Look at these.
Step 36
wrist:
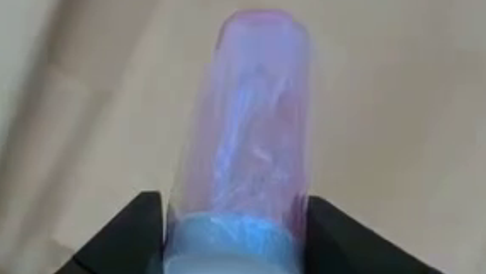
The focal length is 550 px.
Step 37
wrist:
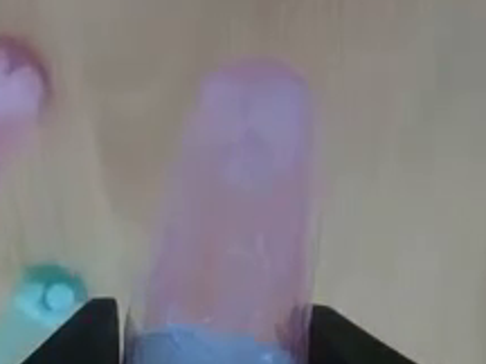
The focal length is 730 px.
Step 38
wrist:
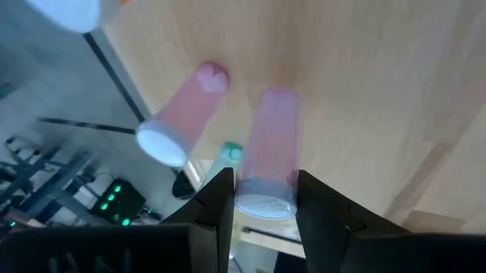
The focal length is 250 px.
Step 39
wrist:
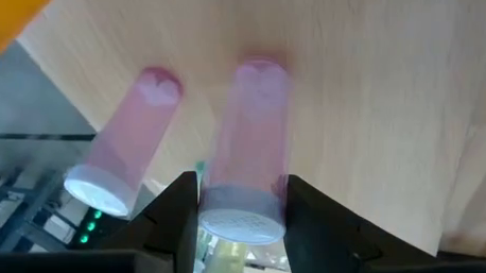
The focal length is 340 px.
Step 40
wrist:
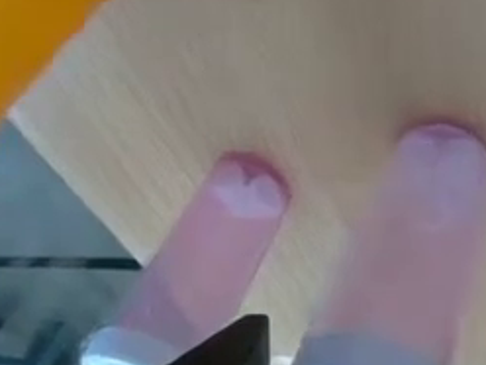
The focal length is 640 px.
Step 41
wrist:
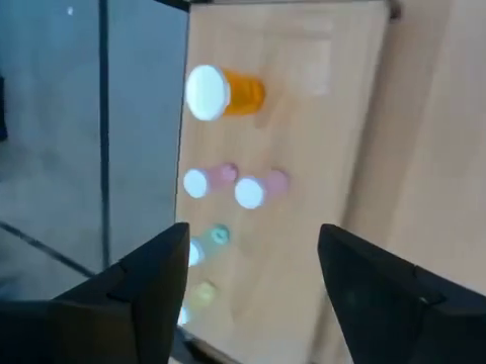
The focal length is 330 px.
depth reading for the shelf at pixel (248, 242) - 0.36 m
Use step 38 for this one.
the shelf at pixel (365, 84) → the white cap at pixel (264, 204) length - 0.08 m
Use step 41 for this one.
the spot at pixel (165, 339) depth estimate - 0.08 m
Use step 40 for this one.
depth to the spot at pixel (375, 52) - 0.12 m
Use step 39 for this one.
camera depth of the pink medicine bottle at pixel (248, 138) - 0.10 m
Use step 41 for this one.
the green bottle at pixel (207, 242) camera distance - 0.35 m
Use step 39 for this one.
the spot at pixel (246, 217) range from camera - 0.09 m
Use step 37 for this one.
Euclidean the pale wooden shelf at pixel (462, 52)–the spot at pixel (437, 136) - 0.02 m
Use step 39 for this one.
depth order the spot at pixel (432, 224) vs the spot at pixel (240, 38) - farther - the spot at pixel (432, 224)
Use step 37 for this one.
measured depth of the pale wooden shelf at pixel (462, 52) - 0.15 m
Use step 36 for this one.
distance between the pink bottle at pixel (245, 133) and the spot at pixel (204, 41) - 0.20 m
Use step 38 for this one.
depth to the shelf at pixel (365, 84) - 0.13 m
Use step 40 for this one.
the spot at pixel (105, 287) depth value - 2.56 m
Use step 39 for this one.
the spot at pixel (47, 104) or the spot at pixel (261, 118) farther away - the spot at pixel (47, 104)
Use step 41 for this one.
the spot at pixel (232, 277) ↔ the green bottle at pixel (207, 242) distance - 0.06 m
